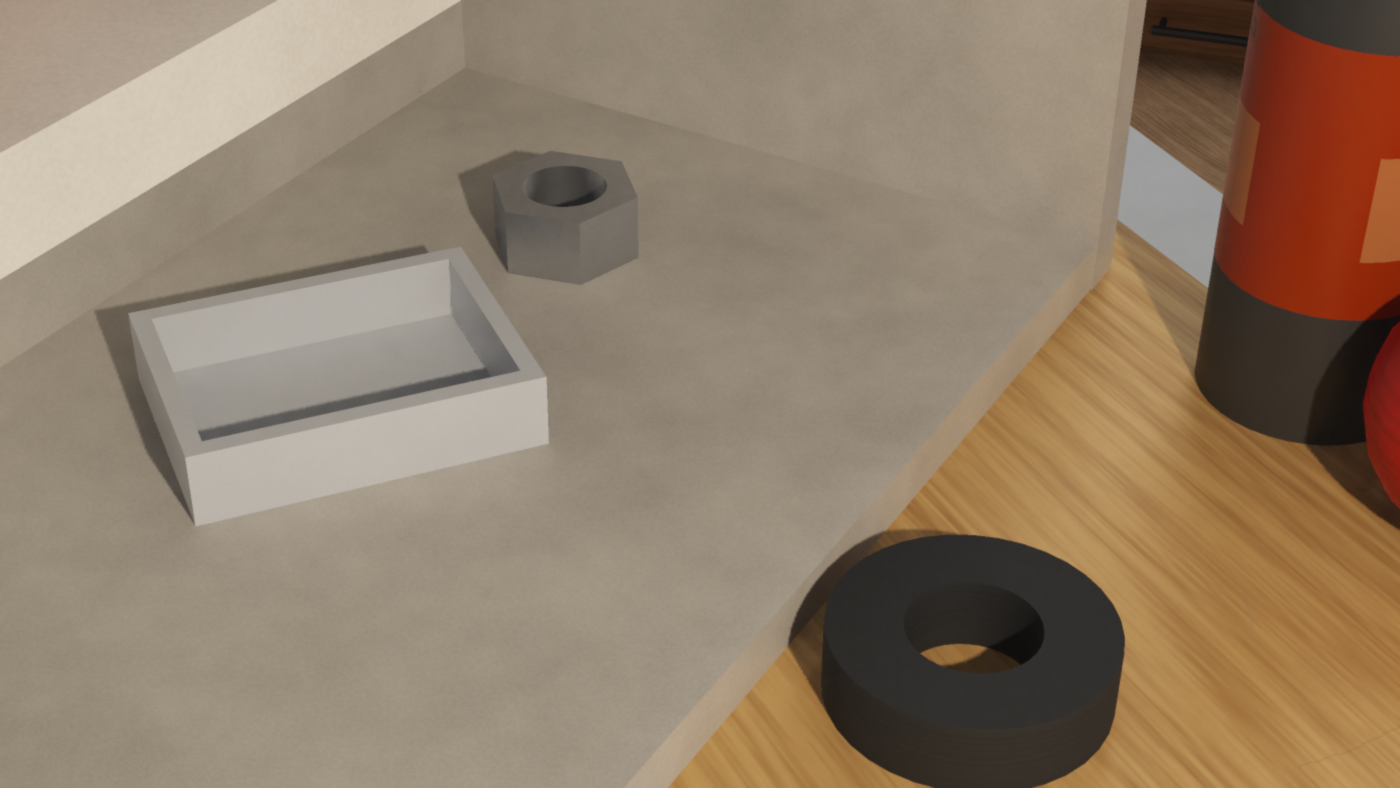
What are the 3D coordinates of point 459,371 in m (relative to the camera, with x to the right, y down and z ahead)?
(-0.064, -0.006, 0.587)

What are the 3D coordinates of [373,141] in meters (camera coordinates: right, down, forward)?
(-0.104, -0.080, 0.701)

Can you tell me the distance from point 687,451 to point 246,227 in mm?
173

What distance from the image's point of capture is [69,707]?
0.482m

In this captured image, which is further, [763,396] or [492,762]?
[763,396]

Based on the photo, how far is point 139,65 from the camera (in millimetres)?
271

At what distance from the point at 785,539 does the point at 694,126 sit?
0.213m

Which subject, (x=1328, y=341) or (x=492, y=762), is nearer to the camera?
(x=492, y=762)

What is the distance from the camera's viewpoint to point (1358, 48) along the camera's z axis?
530mm

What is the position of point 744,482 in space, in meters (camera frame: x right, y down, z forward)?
(0.011, 0.022, 0.552)

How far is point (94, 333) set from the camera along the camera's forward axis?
606 mm

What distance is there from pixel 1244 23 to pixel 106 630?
217.3 cm

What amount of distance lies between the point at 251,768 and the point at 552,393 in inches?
6.01

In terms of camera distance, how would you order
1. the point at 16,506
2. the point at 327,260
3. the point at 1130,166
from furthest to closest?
the point at 1130,166, the point at 327,260, the point at 16,506

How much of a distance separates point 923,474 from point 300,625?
168 millimetres

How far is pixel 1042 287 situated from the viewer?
631 millimetres

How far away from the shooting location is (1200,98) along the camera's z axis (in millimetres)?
2455

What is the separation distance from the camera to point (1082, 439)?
59.5 cm

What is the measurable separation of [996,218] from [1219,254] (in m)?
0.089

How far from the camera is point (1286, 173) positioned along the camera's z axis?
1.829ft

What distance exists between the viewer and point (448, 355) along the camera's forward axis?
593mm

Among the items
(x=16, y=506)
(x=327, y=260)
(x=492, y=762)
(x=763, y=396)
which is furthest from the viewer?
(x=327, y=260)
